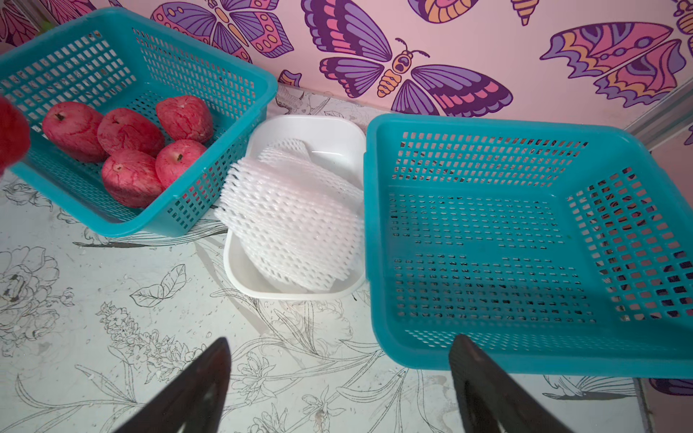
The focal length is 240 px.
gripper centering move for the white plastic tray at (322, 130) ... left 0.031 m; up 0.026 m
